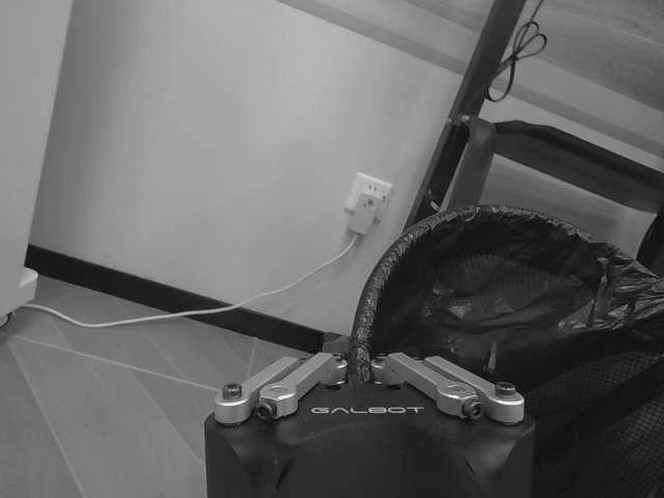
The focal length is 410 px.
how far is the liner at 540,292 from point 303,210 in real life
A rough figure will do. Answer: Approx. 26 inches.
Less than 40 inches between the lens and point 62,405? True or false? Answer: True.
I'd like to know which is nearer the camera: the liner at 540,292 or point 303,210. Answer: The liner at 540,292.
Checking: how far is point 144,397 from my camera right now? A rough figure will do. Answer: Approx. 25 inches.
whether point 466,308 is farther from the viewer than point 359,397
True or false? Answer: True.
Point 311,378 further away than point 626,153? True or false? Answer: False.
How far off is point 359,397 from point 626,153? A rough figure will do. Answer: Approx. 41 inches.
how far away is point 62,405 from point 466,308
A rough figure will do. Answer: Approx. 23 inches.
